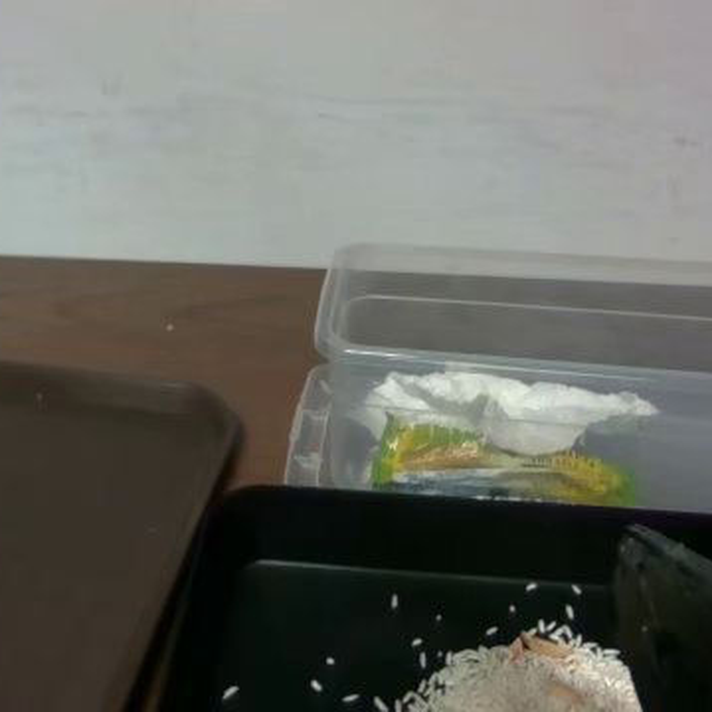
| the black tray @ <311, 554> left-right offset | right: 1.3 centimeters |
| the black tray @ <311, 554> depth from viewpoint | 30.6 centimeters |
